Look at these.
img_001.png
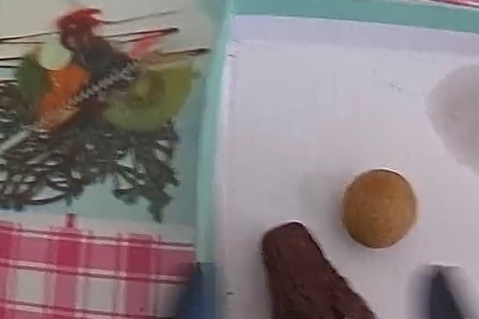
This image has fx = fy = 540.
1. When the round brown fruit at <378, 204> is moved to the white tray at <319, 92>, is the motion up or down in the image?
Up
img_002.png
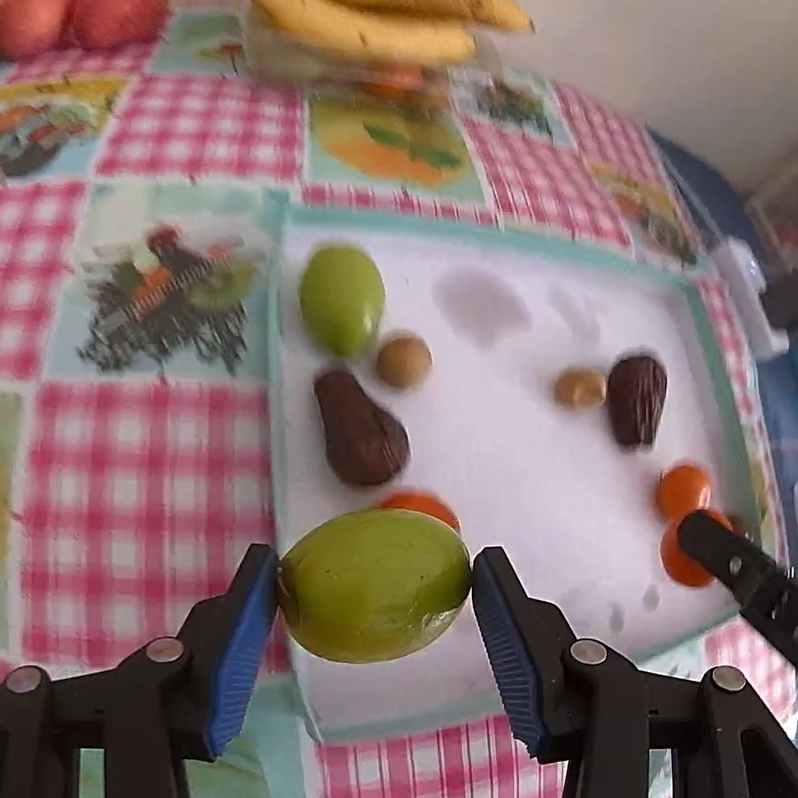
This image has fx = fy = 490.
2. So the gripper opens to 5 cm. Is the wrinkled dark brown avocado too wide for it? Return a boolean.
False
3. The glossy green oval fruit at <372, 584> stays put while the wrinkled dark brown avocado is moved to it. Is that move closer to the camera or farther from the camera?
Closer
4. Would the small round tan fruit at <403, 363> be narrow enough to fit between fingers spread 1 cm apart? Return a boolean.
False
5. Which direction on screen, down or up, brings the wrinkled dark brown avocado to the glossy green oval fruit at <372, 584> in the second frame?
Down
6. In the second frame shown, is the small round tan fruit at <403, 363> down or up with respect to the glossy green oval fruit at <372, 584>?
Up
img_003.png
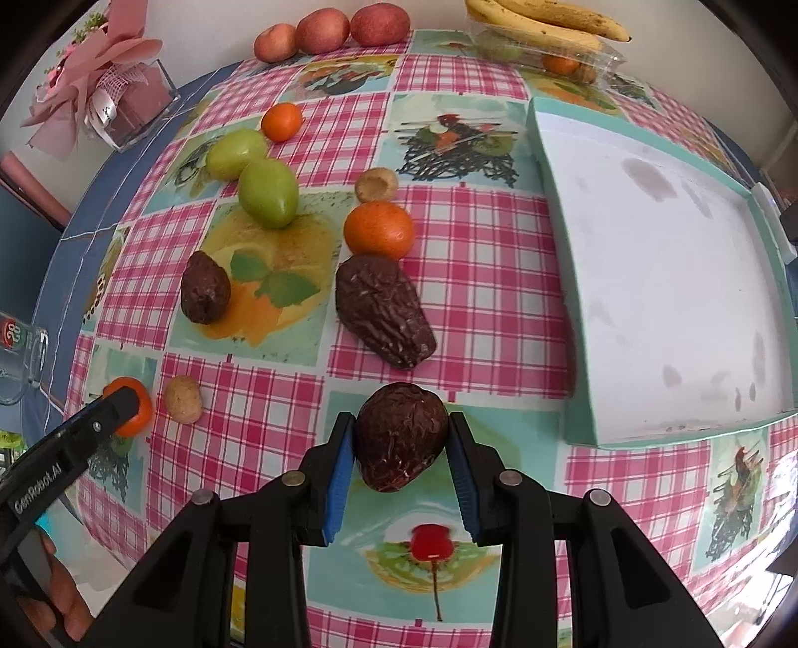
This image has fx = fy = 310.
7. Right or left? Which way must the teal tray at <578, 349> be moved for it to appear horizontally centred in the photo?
Left
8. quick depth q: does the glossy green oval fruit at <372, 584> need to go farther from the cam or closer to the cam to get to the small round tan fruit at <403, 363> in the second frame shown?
Farther
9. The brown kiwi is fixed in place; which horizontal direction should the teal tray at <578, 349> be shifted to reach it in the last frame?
Left
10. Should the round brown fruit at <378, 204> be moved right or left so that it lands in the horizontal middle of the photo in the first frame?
Left
